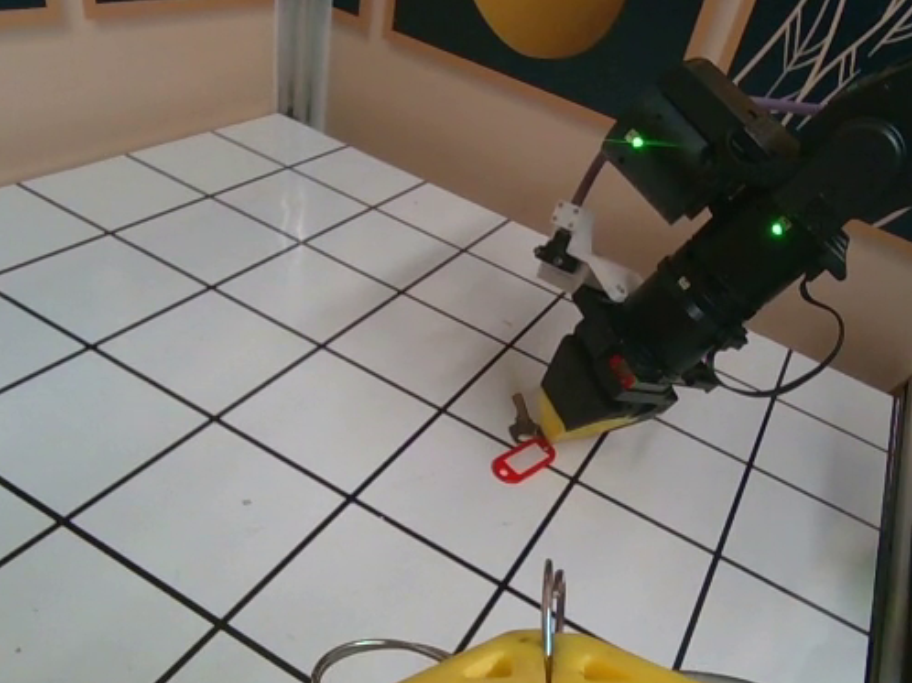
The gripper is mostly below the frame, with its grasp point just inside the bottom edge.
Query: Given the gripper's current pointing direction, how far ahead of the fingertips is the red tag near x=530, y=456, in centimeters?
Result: 34.0 centimeters
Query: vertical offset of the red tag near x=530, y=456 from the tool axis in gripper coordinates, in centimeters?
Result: down 16.7 centimeters
